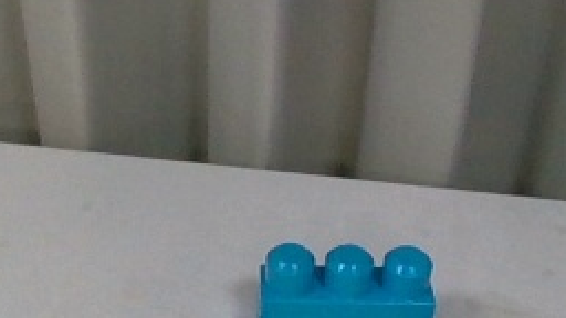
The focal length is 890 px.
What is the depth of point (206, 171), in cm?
66.2
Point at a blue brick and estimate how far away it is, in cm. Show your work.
Pixel: (346, 303)
Endpoints: (262, 297), (434, 300)
Size in the image = sqrt((434 - 262)^2 + (300 - 297)^2) = 172 px
True size ≈ 9.5 cm
Distance from the camera = focal length * true size / size in the image = 890 * 9.5 / 172 = 49.2 cm
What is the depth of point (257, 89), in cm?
68.7
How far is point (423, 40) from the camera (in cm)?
65.6
